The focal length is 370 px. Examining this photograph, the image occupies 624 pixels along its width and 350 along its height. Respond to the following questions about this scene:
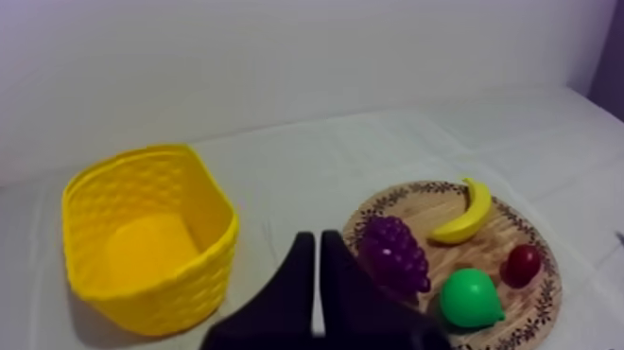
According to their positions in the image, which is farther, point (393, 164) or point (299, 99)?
point (299, 99)

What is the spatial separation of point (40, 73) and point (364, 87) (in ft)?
2.158

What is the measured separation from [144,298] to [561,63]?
1343mm

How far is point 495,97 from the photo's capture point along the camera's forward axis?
943 mm

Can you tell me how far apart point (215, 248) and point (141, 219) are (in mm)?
232

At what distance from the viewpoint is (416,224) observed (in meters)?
0.526

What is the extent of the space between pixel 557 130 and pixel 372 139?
52.9cm

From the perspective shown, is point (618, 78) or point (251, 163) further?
point (618, 78)

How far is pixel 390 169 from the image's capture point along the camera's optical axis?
644 millimetres

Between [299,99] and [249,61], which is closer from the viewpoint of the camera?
[249,61]

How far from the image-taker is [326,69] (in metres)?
0.722

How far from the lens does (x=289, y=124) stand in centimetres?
76.5

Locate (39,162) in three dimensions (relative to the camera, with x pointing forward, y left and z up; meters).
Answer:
(0.574, 0.539, 0.027)

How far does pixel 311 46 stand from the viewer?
2.236 ft

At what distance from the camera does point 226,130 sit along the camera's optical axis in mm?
715

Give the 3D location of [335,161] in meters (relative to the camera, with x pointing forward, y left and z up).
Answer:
(0.665, -0.042, 0.025)

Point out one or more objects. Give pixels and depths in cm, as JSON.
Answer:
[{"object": "banana", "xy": [478, 214], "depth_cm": 49.5}, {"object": "basket", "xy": [147, 239], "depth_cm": 47.7}]

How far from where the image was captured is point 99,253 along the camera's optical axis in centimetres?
42.5
